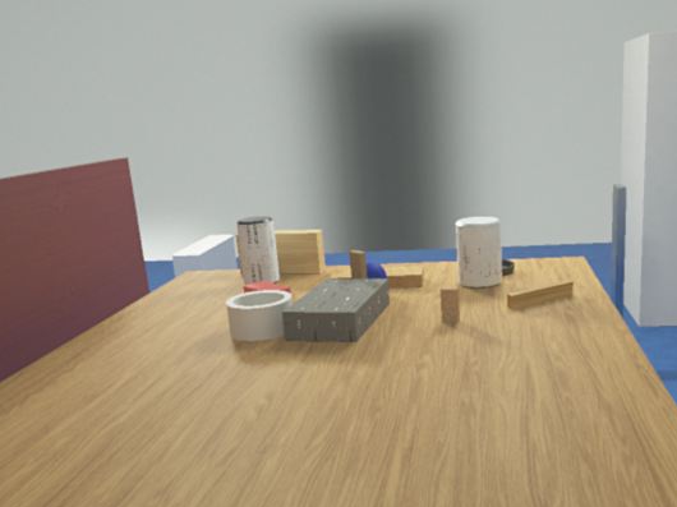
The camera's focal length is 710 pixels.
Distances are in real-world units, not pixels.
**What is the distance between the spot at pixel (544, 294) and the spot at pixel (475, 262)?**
140 mm

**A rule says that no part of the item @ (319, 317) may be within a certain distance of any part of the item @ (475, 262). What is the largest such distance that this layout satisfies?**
146 mm

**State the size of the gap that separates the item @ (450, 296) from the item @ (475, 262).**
172 mm

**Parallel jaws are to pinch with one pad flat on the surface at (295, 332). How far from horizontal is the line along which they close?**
0°

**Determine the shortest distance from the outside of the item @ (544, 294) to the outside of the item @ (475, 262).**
110 mm

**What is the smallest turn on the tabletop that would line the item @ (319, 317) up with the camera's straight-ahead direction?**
19°

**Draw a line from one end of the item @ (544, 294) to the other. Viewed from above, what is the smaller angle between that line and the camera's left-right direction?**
26°

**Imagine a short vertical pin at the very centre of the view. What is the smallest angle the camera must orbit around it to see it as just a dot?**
79°

